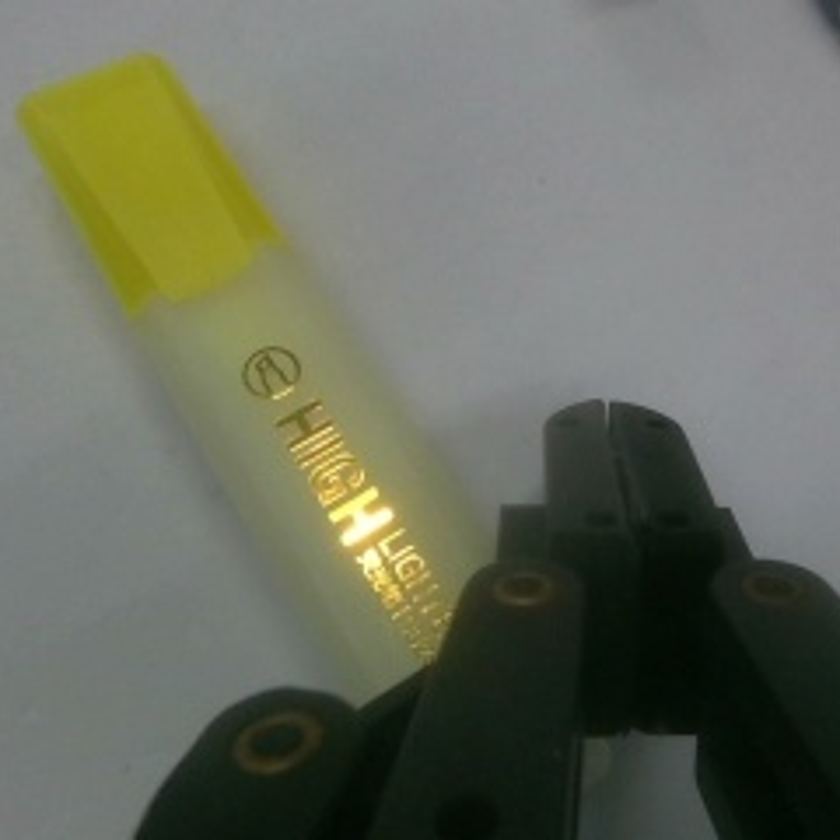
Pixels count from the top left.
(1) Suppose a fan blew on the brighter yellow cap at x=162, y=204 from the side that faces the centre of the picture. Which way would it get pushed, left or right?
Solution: left
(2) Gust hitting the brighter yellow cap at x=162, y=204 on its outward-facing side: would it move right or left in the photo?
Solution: right
